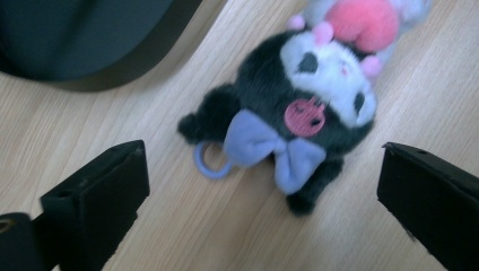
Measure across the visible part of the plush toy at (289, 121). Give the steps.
True size ≈ 7.2 cm
Edge pixels: (245, 166), (355, 56)
Size in pixels = √((355 - 245)² + (166 - 56)²) = 156 px
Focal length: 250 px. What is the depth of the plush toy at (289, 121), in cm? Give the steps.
Distance = focal length · true size / size in pixels = 250 · 7.2 / 156 = 11.5 cm
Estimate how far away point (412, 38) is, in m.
0.152
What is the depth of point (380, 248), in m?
0.152
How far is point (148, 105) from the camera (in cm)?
16.5
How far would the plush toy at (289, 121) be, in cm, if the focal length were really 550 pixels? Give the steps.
Distance = focal length · true size / size in pixels = 550 · 7.2 / 156 = 25.4 cm
